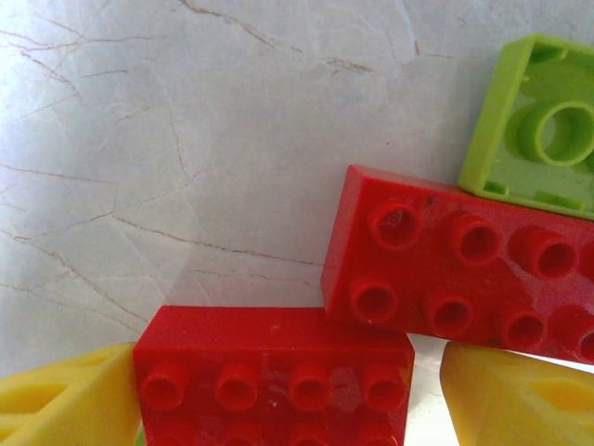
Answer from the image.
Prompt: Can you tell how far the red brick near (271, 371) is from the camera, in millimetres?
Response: That's 79 millimetres.

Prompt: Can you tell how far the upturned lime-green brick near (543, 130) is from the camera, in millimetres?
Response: That's 77 millimetres.

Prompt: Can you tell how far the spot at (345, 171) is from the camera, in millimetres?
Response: That's 88 millimetres.

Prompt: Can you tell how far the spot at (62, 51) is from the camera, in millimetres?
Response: That's 81 millimetres.

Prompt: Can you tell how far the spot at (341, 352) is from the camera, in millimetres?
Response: That's 78 millimetres.

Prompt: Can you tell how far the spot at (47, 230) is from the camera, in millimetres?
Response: That's 92 millimetres.

